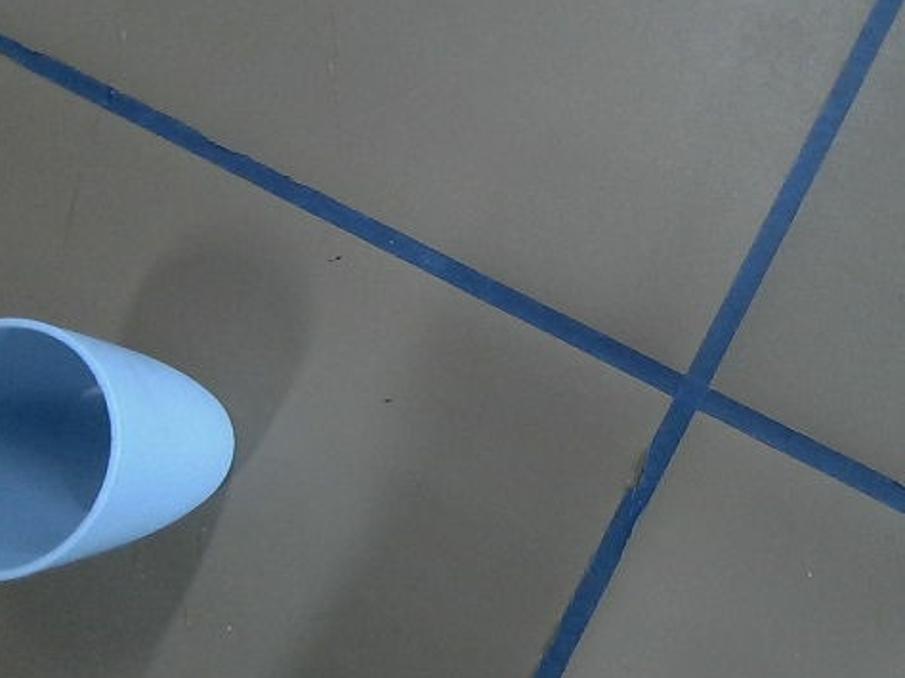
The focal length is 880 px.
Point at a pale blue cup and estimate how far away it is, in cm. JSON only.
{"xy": [92, 445], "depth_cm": 36.2}
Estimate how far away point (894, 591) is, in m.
0.34
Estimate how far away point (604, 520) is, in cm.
35.1
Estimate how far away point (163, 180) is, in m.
0.38
